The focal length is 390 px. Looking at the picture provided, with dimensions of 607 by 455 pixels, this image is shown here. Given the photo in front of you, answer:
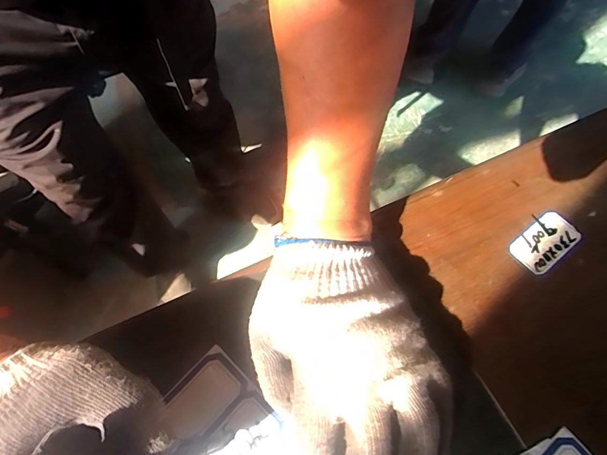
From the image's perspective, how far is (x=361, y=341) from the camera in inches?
9.17

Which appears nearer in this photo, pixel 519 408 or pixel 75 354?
pixel 75 354

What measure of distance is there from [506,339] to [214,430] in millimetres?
221

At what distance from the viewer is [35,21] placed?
1.506 ft

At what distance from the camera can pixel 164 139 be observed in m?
1.434

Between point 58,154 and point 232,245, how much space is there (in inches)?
24.53

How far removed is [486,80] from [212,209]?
1083 mm

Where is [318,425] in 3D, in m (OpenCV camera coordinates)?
(0.009, 0.111, 0.219)

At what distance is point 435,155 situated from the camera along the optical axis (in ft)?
4.225

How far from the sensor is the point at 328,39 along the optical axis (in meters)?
0.232

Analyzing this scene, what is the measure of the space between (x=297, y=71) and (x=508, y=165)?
233 millimetres

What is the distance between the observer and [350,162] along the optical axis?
265mm

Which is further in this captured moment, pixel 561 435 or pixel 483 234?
pixel 483 234

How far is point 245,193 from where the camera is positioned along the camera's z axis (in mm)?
1188

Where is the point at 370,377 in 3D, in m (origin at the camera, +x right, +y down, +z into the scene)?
(0.039, 0.087, 0.227)

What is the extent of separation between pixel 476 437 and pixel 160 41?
1.886 ft

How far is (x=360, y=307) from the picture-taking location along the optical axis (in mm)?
244

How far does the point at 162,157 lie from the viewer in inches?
55.00

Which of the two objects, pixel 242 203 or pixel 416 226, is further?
pixel 242 203

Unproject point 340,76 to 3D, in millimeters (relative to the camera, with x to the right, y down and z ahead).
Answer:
(23, -93, 241)

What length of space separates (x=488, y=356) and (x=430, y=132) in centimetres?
113.8

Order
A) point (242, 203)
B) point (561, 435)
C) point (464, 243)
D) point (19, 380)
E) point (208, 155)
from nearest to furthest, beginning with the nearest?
point (19, 380)
point (561, 435)
point (464, 243)
point (208, 155)
point (242, 203)

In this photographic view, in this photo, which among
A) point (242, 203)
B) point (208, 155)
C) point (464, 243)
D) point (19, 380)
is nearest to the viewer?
point (19, 380)
